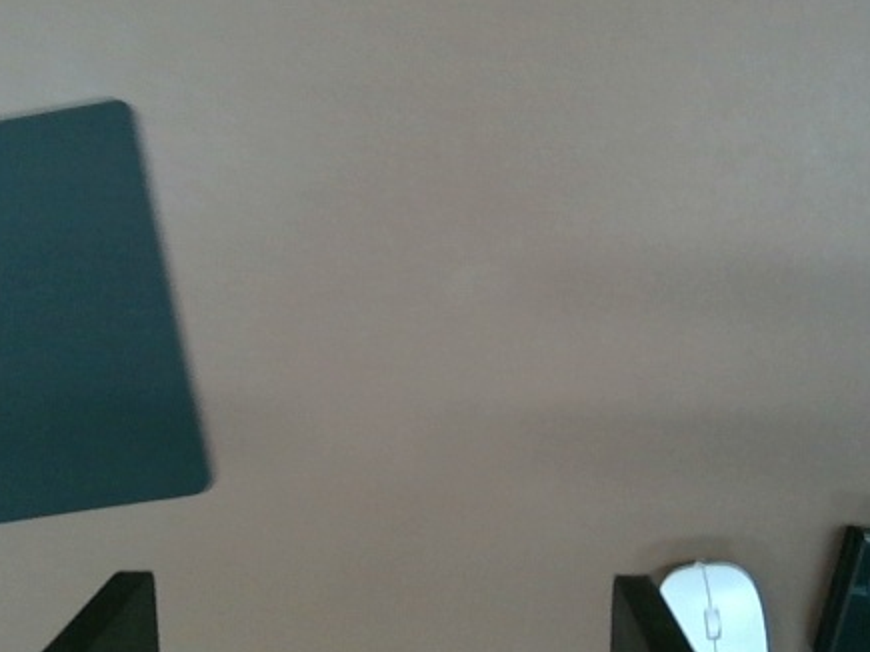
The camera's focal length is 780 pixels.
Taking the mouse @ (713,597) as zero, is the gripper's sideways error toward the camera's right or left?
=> left
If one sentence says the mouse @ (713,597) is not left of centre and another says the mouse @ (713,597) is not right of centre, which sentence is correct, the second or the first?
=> the first
